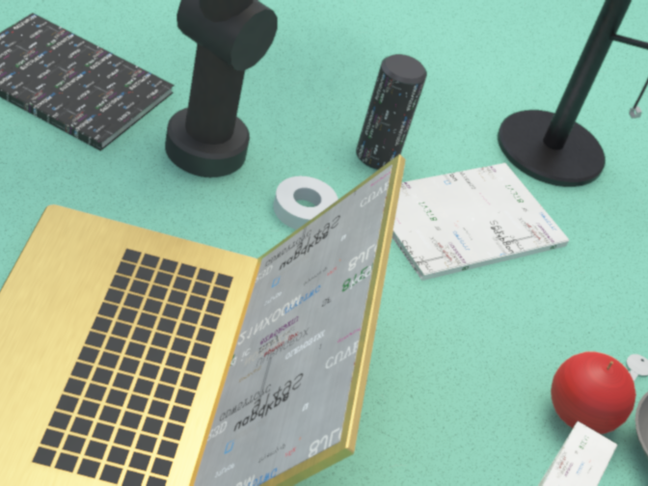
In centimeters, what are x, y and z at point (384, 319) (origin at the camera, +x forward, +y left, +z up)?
(109.5, -6.2, -7.8)

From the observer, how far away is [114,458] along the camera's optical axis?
0.900m

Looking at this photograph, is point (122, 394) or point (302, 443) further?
point (122, 394)

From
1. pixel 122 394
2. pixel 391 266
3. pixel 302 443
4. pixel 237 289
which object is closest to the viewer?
pixel 302 443

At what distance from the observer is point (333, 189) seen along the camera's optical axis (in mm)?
1223

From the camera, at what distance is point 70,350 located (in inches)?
38.25

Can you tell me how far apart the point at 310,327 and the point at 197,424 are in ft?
0.455

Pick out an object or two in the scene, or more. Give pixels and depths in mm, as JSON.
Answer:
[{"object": "book", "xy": [471, 222], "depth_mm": 1216}, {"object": "laptop", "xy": [169, 356], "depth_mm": 989}]

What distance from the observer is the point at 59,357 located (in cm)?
96.4

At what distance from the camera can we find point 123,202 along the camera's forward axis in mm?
1139

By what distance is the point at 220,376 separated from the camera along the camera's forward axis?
0.985 m

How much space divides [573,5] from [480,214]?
570mm

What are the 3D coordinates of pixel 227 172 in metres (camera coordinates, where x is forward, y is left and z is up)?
(1.193, 0.108, 0.079)

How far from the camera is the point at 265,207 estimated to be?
117.8 cm

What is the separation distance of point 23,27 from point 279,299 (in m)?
0.544

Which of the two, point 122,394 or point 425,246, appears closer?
point 122,394

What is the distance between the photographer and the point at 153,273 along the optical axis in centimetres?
105.8

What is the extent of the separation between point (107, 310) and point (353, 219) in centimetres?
24.9
